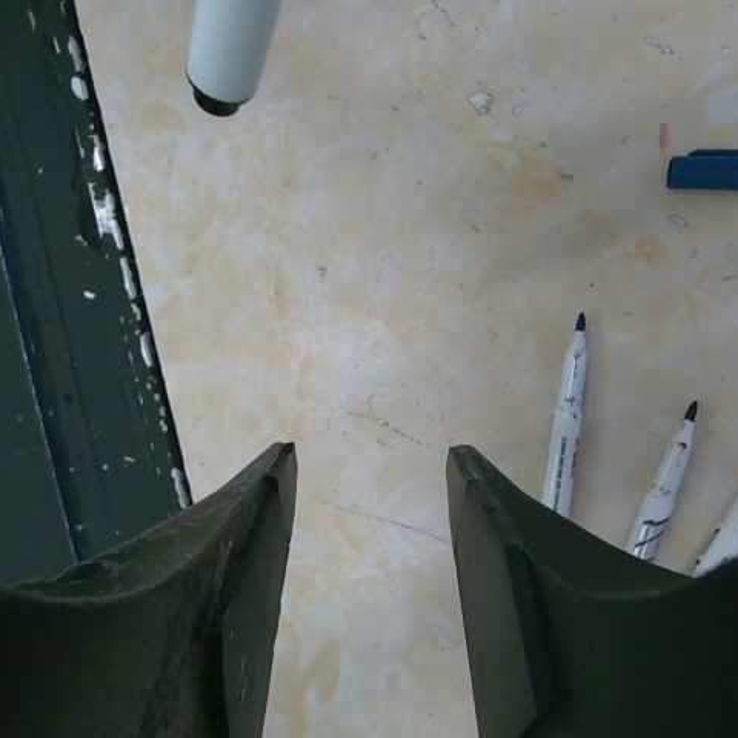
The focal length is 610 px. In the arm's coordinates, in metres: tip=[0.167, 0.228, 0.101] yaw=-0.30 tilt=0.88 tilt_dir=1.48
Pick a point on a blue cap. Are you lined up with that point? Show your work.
Blue cap: at (732, 169)
Spot straight below the gripper: (433, 420)
Offset right in the picture ≈ 0.103 m
Offset up in the picture ≈ 0.087 m
Picture right, in the arm's axes = (cos(yaw), sin(yaw)) = (cos(-0.30), sin(-0.30)) = (0.955, -0.296)
Picture up, in the arm's axes = (-sin(yaw), cos(yaw)) = (0.296, 0.955)
Move = offset right * picture right + offset up * picture up = 0.103 * (0.955, -0.296) + 0.087 * (0.296, 0.955) = (0.124, 0.053) m
New position = tip + move = (0.167, 0.228) + (0.124, 0.053) = (0.291, 0.281) m
Distance to move = sqrt(0.124^2 + 0.053^2) = 0.135 m
Lined up (within 0.02 m)? 0.135 >= 0.02, so no
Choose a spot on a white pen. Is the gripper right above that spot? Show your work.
White pen: at (654, 515)
Spot straight below the gripper: (433, 420)
Offset right in the picture ≈ 0.081 m
Offset up in the picture ≈ -0.031 m
Picture right, in the arm's axes = (cos(yaw), sin(yaw)) = (cos(-0.30), sin(-0.30)) = (0.955, -0.296)
Picture up, in the arm's axes = (-sin(yaw), cos(yaw)) = (0.296, 0.955)
Move = offset right * picture right + offset up * picture up = 0.081 * (0.955, -0.296) + (-0.031) * (0.296, 0.955) = (0.068, -0.054) m
New position = tip + move = (0.167, 0.228) + (0.068, -0.054) = (0.235, 0.174) m
Distance to move = sqrt(0.068^2 + (-0.054)^2) = 0.087 m
Lined up (within 0.02 m)? 0.087 >= 0.02, so no
